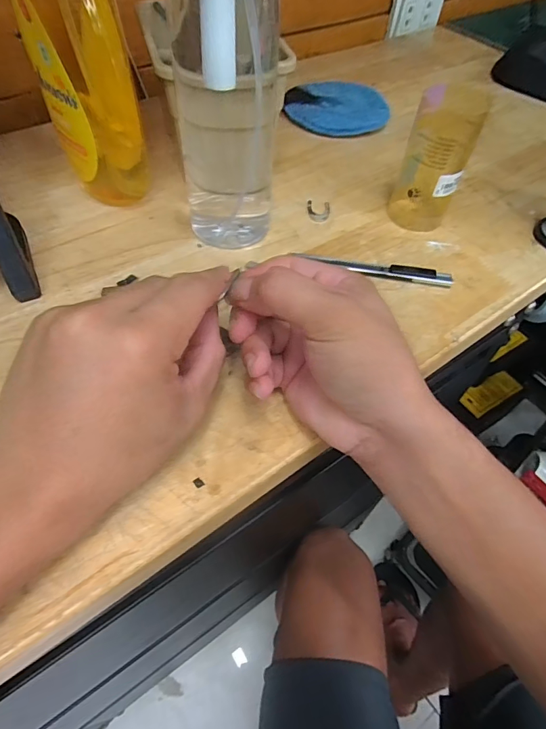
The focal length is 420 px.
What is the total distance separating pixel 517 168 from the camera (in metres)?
0.46

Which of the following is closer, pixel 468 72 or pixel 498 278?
pixel 498 278

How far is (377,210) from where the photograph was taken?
15.80 inches

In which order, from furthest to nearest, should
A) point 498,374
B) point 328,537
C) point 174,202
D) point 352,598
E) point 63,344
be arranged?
point 498,374 > point 328,537 > point 352,598 > point 174,202 > point 63,344

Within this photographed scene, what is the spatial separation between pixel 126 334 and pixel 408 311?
0.763 ft

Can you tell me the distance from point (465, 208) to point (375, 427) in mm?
300

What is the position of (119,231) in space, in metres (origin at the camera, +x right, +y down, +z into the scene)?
(-0.131, -0.112, 0.362)

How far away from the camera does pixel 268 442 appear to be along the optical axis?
0.823 ft

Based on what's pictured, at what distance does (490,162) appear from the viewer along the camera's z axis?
0.47 metres

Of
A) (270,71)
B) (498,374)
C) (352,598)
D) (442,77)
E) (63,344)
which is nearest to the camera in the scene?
(63,344)

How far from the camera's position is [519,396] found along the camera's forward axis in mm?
1223

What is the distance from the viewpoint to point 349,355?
7.91 inches

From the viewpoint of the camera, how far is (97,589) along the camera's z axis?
7.84 inches

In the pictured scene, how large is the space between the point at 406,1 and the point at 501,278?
1.948 ft

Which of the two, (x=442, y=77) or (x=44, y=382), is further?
(x=442, y=77)

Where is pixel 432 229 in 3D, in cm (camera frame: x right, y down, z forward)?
(14.6, -12.3, 39.4)

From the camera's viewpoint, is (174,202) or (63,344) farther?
(174,202)

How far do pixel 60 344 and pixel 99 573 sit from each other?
121 millimetres

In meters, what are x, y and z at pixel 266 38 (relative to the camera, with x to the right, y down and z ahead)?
(-0.004, -0.194, 0.261)

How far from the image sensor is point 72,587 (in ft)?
0.65

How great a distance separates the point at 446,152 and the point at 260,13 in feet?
0.55

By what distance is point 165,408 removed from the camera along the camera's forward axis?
7.06 inches

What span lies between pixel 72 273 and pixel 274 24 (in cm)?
21.3
